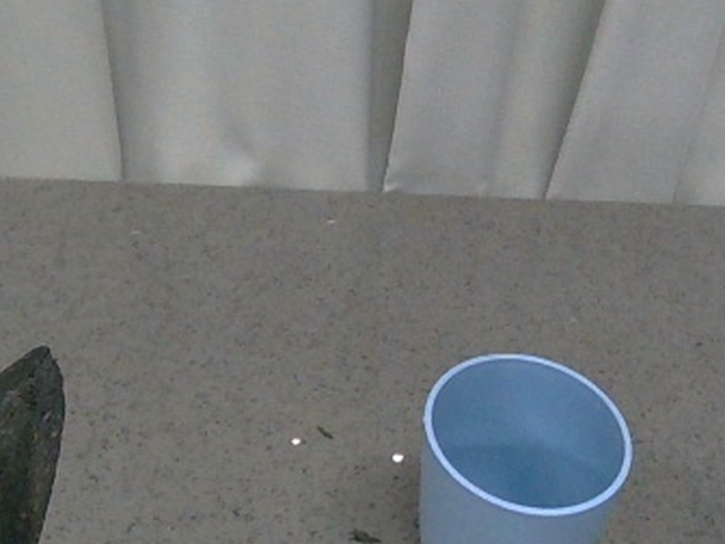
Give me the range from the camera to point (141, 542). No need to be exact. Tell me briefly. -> 40 cm from the camera.
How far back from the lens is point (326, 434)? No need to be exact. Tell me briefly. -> Point (326, 434) sits about 46 cm away.
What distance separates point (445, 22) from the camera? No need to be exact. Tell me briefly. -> 57 cm or so.
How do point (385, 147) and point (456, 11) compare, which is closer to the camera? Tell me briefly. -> Point (456, 11), I think.
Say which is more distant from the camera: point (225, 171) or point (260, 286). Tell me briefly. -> The more distant is point (225, 171).
